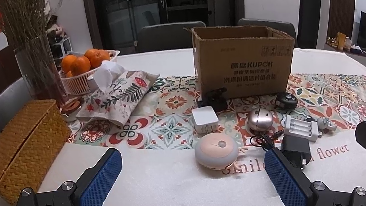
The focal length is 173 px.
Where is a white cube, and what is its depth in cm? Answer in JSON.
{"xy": [204, 119], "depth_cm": 32.4}
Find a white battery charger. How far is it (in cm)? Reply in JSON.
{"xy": [300, 127], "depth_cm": 29.8}
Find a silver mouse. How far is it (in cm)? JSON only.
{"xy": [260, 119], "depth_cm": 30.2}
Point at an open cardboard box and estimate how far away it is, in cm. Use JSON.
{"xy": [243, 62], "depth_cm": 35.3}
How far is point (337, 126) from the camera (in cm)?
28.8
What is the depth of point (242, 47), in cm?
33.4
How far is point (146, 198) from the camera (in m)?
0.22
